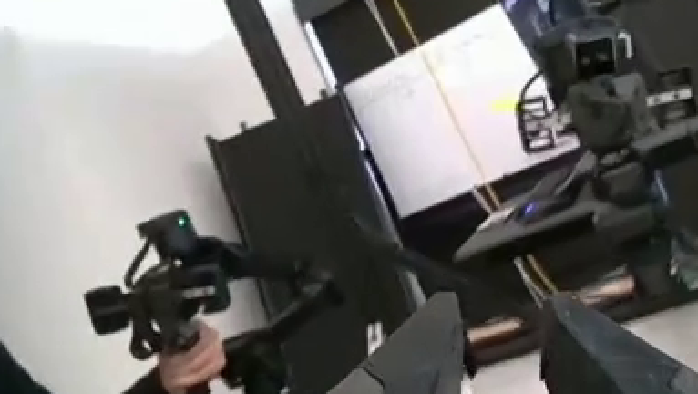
- What distance is pixel (126, 159) from the camera at?
- About 11.3ft.
- What distance is pixel (15, 51) from the camera at?
- About 10.1ft.
- What distance is pixel (381, 283) from the camera at?
- About 2.7ft.
- What distance is pixel (50, 22) from the camera at?
- About 10.7ft.
- What distance is pixel (338, 6) from the camera at?
- About 11.7ft.
- What distance is pixel (372, 114) from the camera at?
- About 11.9ft.
- Is pixel (673, 79) nearer than 4ft to the camera or not?
- yes
- If you stretched a string from pixel (338, 6) straight to pixel (381, 283), how long would it be?
- About 9.9ft, straight-line.
